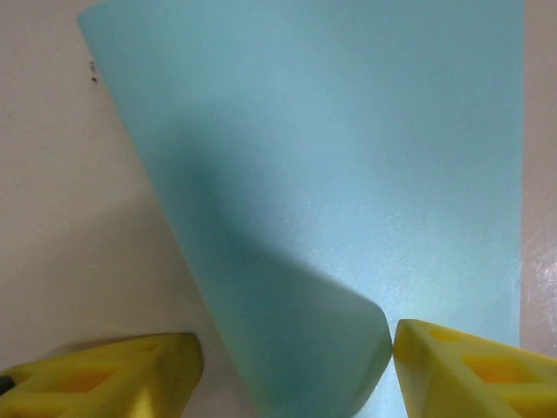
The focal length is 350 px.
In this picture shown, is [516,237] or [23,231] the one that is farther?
[516,237]

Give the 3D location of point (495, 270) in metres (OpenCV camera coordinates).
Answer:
(0.069, 0.020, 0.109)

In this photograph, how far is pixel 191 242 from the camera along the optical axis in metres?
0.079

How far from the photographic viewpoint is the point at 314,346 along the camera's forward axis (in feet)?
0.308

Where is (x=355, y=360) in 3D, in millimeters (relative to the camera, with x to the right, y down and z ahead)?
(22, 44, 100)

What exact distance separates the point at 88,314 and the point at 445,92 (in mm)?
100

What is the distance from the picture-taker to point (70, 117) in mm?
67

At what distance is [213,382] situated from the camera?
3.88 inches

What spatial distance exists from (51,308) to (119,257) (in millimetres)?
20

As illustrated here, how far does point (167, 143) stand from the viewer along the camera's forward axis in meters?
0.069

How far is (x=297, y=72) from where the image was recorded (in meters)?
0.071

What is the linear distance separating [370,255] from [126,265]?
0.060 m

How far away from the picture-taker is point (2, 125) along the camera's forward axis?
65mm

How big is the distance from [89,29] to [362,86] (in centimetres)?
5.5

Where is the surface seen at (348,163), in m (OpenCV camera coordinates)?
(0.016, -0.011, 0.081)

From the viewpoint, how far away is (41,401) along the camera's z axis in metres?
0.059

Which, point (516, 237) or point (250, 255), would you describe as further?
point (516, 237)

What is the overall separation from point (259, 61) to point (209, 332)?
6.8 centimetres

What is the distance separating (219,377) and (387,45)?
96 millimetres

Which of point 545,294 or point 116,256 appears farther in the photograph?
point 545,294

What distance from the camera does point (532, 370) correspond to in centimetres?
6.4
